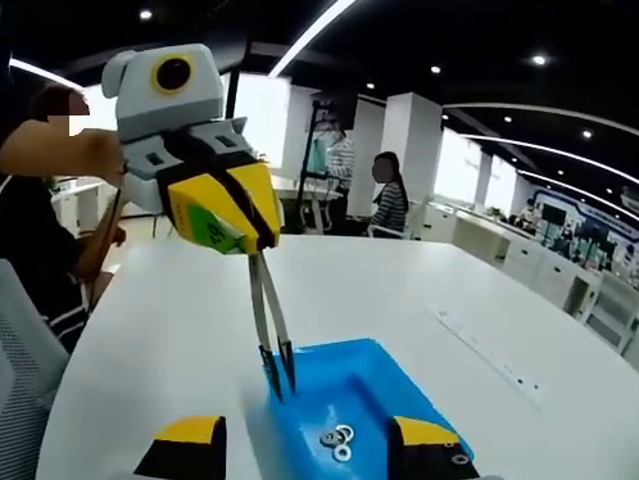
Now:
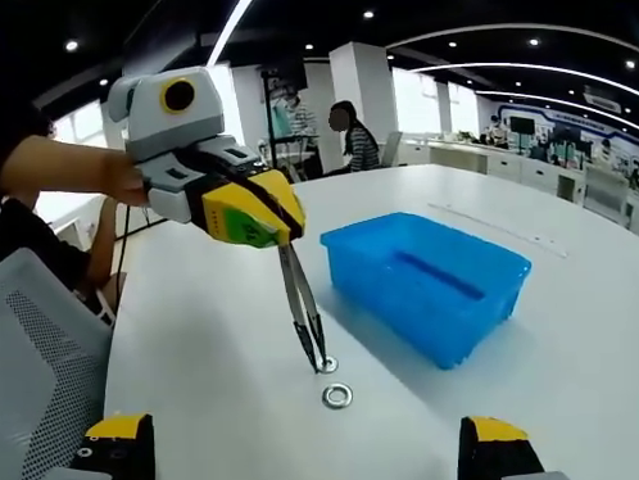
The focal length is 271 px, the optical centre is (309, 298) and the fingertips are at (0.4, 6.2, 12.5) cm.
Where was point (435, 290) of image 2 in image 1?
[371, 437]
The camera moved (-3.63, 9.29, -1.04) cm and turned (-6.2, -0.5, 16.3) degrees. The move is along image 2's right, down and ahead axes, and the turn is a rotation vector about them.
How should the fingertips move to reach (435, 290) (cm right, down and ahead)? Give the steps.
Match in image 1: (371, 437)
Lens distortion: too large to triangulate
Estimated depth ~ 24.3 cm
Right of the camera ~ 12.2 cm
Down from the camera ~ -0.8 cm
From the fingertips = (right, down, depth) - fingertips = (12.2, -0.8, 24.3) - (0.4, 6.2, 12.5) = (11.8, -7.0, 11.8) cm
Would the fingertips close on that exact spot? no
